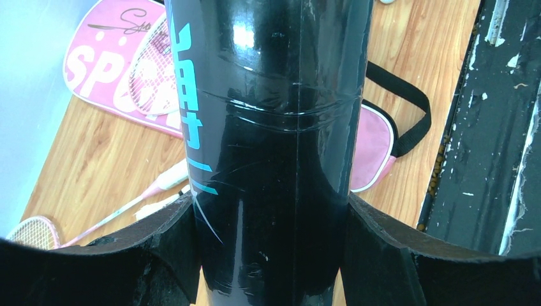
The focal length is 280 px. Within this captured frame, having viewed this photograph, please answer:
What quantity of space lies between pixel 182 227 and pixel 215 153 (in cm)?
2.8

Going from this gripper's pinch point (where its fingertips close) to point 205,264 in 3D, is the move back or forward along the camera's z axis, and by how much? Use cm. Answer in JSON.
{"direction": "back", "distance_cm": 3.4}

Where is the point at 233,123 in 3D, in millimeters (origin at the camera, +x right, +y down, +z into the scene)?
(-13, -10, 84)

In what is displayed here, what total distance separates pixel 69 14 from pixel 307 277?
2.443 ft

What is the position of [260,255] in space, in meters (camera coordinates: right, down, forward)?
(-0.005, 0.035, 0.098)

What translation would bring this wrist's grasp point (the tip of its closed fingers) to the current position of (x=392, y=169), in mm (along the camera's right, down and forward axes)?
(132, -2, 156)

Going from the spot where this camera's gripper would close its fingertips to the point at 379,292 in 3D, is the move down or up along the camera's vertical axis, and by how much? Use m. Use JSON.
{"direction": "down", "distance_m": 0.023}

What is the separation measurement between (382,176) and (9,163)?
27.65 inches

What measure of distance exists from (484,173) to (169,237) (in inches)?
12.04

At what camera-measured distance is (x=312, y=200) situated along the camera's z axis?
94 millimetres

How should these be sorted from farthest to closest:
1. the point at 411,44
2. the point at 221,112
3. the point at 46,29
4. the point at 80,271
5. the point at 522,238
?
the point at 46,29 → the point at 411,44 → the point at 522,238 → the point at 221,112 → the point at 80,271

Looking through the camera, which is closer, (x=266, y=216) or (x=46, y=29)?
(x=266, y=216)

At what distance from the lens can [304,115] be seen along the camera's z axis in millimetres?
82

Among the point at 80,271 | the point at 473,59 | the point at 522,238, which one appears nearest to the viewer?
the point at 80,271

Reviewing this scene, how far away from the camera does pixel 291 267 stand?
0.100 m

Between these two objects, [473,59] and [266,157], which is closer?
[266,157]

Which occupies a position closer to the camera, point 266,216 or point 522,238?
point 266,216

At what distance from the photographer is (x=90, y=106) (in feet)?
1.842

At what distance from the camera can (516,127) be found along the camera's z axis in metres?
0.269

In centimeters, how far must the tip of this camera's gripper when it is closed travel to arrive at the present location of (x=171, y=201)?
28.2

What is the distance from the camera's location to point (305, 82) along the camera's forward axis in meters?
0.079

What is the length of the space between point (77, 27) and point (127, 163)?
367 millimetres

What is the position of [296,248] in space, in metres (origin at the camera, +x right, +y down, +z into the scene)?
(0.007, 0.033, 0.098)

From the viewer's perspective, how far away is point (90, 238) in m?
0.476

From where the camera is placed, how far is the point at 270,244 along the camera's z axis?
96mm

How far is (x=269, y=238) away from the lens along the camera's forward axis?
3.75 inches

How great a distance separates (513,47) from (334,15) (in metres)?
0.322
